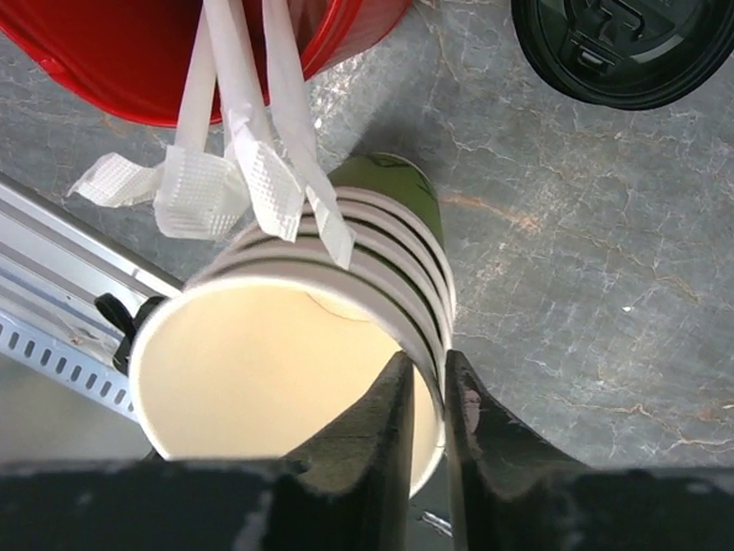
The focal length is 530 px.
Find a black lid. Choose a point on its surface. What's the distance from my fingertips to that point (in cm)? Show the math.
Where the fingertips would meet: pixel (427, 364), depth ≈ 14.9 cm
Black lid: pixel (623, 52), depth ≈ 22.6 cm
Forward = object depth − fingertip depth = 22.6 − 14.9 = 7.7 cm
Right of the fingertips ≈ 8.3 cm
Down from the fingertips ≈ -12.3 cm
Straight-line distance = √(forward² + right² + down²) = √(7.7² + 8.3² + (-12.3)²) = 16.7 cm
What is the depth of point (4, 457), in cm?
42.5
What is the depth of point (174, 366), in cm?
15.1
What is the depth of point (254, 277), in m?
0.122
